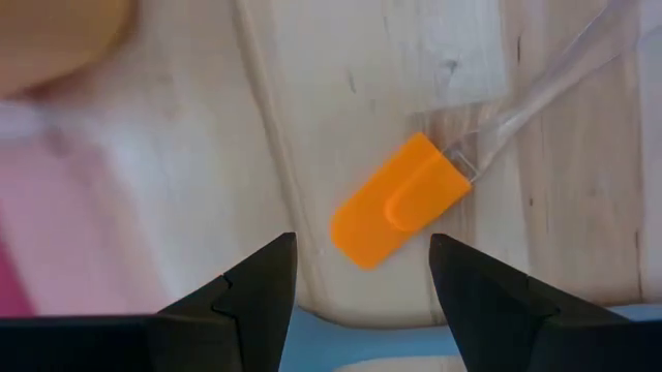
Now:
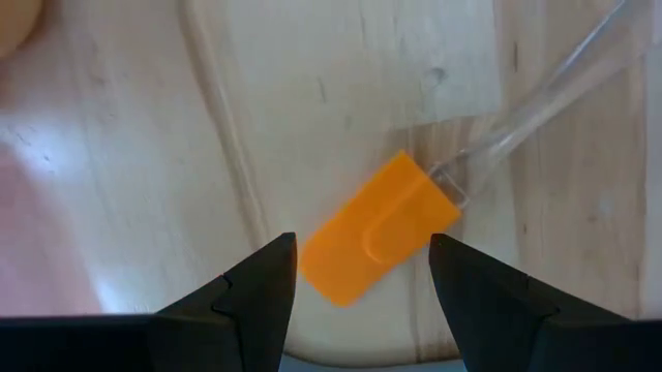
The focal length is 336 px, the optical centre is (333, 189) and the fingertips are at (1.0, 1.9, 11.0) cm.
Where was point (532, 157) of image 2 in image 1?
[535, 137]
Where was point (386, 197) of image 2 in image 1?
[406, 172]
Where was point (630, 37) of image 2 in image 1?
[621, 27]
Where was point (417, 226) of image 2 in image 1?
[433, 197]
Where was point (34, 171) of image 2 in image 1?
[111, 165]
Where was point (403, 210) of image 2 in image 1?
[421, 183]
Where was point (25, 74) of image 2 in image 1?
[110, 78]
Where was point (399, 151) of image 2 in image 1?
[417, 132]
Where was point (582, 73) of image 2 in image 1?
[578, 61]
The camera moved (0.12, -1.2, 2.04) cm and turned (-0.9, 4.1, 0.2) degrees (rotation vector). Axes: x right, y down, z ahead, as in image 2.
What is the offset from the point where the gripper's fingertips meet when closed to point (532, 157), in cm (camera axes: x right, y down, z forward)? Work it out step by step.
Same point in image 1: (535, 137)
Lens distortion: small
Corrected for the turn = (535, 137) rotated by (0.9, -4.1, -0.2) degrees = (504, 133)
Disparity in x = 504 − 532 = -28 px
Pixels from centre = 504 − 333 = 171 px
Depth = (focal length × move right − pixels from centre × move ahead) / disparity = (336 × 0.12 − 171 × 2.04) / (-28) = (40.32 − 348.84) / (-28) = -308.52 / (-28) = 11.0 cm
Right of the camera = (x − centre x) × depth / focal length = (532 − 333) × 11.0 / 336 = 6.5 cm
Down from the camera = (y − centre y) × depth / focal length = (157 − 189) × 11.0 / 336 = -1.0 cm
From the fingertips = (right, down, depth) − fingertips = (6.5, -1.0, 11.0) − (1.0, 1.9, 11.0) = (5.5, -2.9, 0.0) cm
If I closed now, would that point be between the fingertips? no
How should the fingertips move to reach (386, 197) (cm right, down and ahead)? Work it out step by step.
Same point in image 1: (406, 172)
Lens distortion: small
Corrected for the turn = (406, 172) rotated by (0.9, -4.1, -0.2) degrees = (381, 167)
Disparity in y = 167 − 197 = -30 px
Pixels from centre = 167 − 189 = -22 px
Depth = (focal length × move down − pixels from centre × move ahead) / disparity = (336 × (-1.2) − (-22) × 2.04) / (-30) = (-403.2 − (-44.88)) / (-30) = -358.32 / (-30) = 11.9 cm
Right of the camera = (x − centre x) × depth / focal length = (386 − 333) × 11.9 / 336 = 1.9 cm
Down from the camera = (y − centre y) × depth / focal length = (197 − 189) × 11.9 / 336 = 0.3 cm
From the fingertips = (right, down, depth) − fingertips = (1.9, 0.3, 11.9) − (1.0, 1.9, 11.0) = (0.9, -1.6, 0.9) cm
If I closed now, would that point be between the fingertips? maybe
